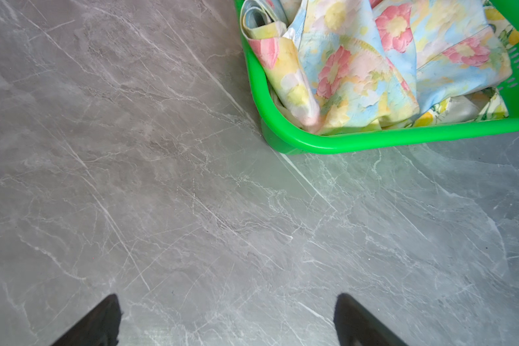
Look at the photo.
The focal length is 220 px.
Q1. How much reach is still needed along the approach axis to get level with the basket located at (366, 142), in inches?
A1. 5.4 in

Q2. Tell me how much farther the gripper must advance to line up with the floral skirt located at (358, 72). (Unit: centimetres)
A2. 17.2 cm

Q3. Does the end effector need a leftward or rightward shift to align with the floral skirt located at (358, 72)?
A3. Right

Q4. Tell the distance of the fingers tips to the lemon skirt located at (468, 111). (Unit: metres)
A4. 0.341 m

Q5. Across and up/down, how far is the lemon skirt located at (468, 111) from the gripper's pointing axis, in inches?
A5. Right 10.9 in, then up 1.6 in

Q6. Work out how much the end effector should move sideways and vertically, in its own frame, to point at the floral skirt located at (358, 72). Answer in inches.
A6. Right 5.1 in, then up 3.1 in

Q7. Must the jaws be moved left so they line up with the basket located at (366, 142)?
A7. Nope

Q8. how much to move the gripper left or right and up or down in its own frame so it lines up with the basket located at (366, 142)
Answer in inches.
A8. Right 5.1 in, then up 1.0 in

